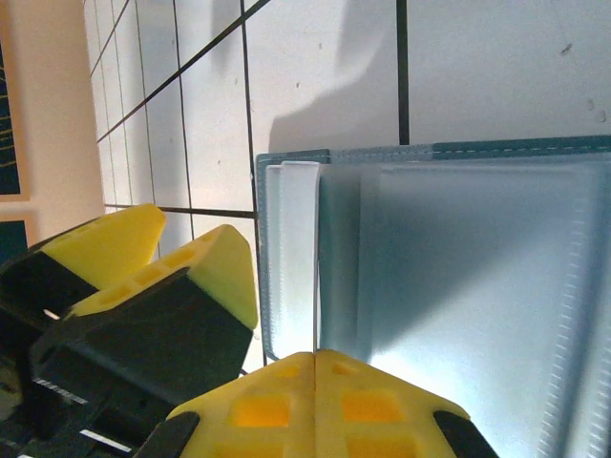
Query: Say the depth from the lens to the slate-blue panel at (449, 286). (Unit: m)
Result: About 0.106 m.
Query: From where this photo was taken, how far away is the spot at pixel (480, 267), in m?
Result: About 0.098 m.
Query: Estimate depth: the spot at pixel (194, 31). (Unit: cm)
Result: About 24.0 cm.
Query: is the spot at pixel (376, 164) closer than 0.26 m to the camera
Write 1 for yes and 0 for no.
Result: 1
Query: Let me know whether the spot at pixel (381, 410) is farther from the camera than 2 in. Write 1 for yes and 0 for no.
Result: 1
